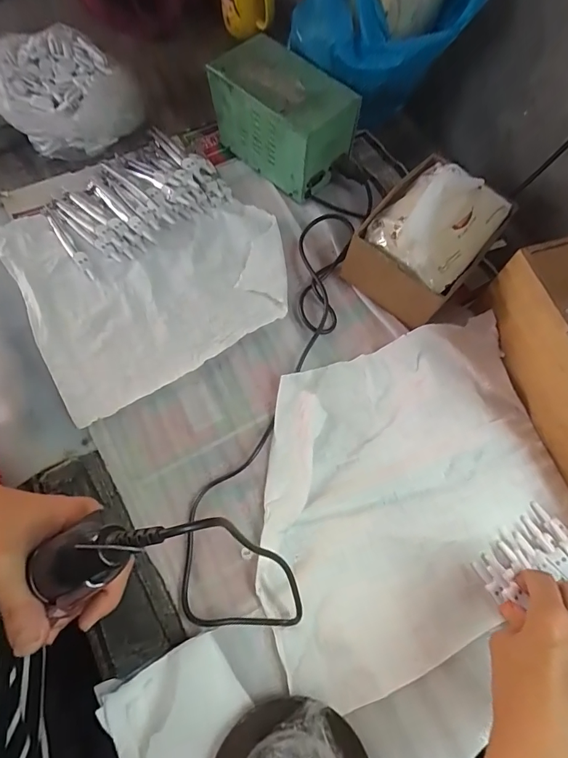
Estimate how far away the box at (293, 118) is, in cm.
49.1
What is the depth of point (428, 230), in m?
0.38
